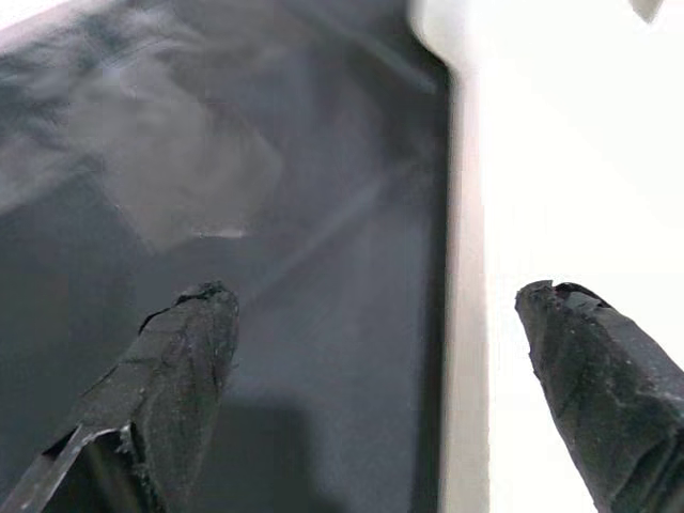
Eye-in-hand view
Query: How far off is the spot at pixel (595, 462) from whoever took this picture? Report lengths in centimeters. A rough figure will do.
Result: About 7 cm
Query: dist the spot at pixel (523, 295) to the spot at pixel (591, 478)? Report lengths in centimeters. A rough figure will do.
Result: About 4 cm
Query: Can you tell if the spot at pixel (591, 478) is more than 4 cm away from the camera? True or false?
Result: True
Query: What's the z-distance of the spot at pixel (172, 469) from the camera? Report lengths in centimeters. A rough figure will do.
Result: About 7 cm
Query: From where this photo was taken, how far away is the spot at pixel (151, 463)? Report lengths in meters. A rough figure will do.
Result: About 0.06 m
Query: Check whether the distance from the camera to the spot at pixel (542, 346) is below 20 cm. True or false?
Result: True
